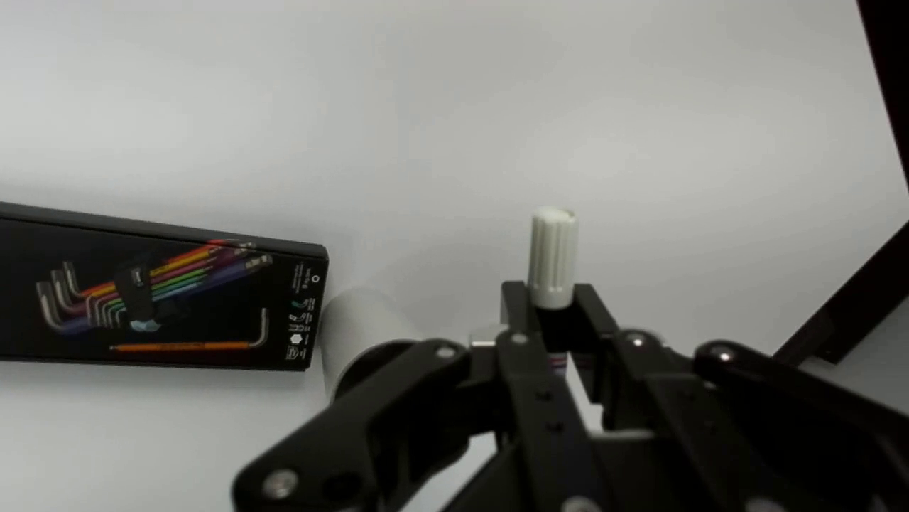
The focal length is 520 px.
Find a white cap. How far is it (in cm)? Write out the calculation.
Pixel: (554, 237)
Opposite edges: (549, 309), (556, 207)
Span in pixels = sqrt((556 - 549)**2 + (309 - 207)**2) = 102 px
Actual span ~ 3.2 cm
Depth = focal length * actual span / span in pixels = 520 * 3.2 / 102 = 16.3 cm
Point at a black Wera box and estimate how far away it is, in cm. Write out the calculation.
Pixel: (131, 292)
Opposite edges: (146, 364), (165, 225)
Span in pixels = sqrt((165 - 146)**2 + (364 - 225)**2) = 140 px
Actual span ~ 10.0 cm
Depth = focal length * actual span / span in pixels = 520 * 10.0 / 140 = 37.1 cm
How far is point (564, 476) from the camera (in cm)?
7.5
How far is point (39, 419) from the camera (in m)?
0.383
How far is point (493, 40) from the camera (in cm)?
42.6
